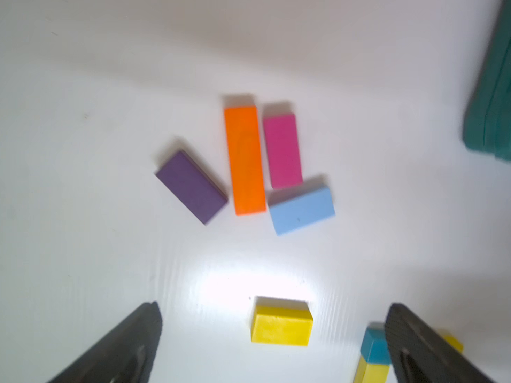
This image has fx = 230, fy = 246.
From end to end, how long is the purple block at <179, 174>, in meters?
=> approximately 0.058 meters
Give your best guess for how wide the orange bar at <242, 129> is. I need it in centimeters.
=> approximately 2.7 centimeters
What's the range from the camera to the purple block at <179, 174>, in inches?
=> approximately 7.8 inches
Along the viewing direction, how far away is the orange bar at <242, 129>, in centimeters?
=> approximately 19.7 centimeters
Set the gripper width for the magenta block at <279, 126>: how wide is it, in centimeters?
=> approximately 2.8 centimeters
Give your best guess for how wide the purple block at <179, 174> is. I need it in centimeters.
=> approximately 3.0 centimeters
